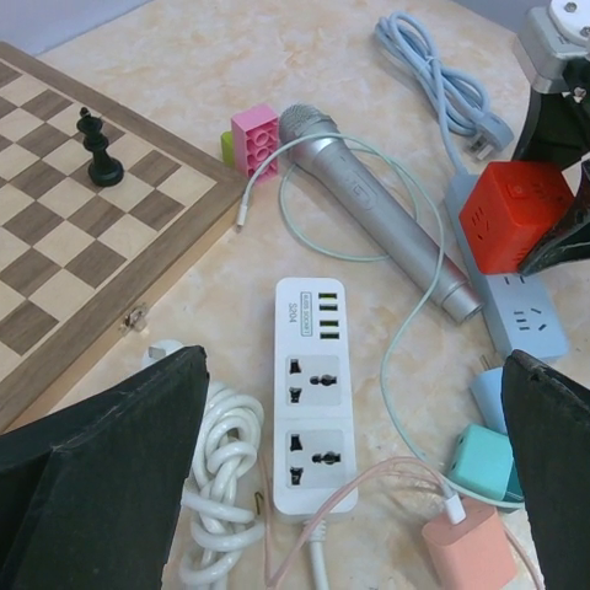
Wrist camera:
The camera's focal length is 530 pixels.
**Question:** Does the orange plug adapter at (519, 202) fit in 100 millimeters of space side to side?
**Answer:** yes

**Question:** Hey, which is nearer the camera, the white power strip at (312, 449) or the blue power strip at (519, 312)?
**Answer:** the white power strip

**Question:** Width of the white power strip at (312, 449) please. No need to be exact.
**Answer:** 48 millimeters

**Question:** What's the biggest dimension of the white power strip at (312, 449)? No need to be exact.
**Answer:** 155 millimeters

